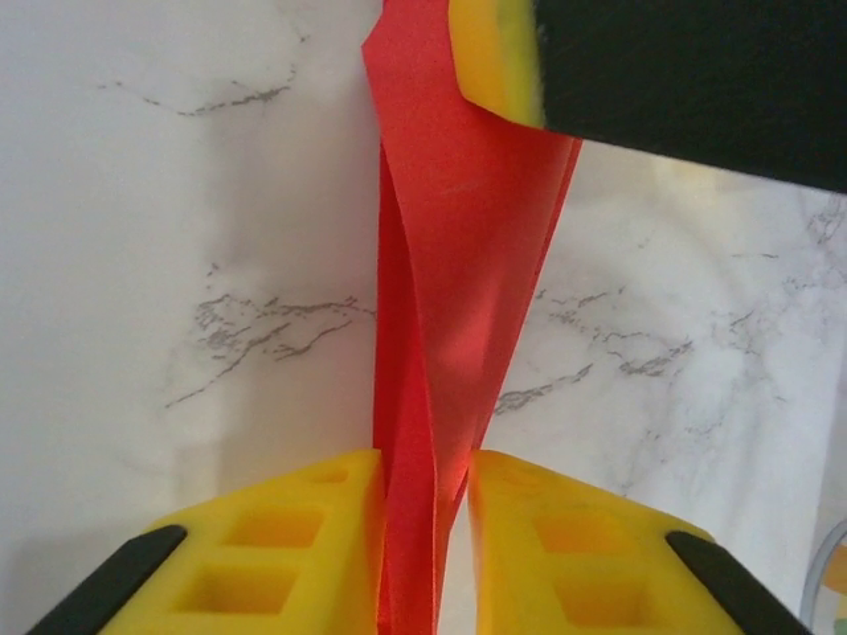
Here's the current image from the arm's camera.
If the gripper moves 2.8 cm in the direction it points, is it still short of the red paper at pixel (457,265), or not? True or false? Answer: False
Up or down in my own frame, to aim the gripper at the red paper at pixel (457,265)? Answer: Up
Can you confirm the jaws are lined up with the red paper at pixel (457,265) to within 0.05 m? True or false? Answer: True
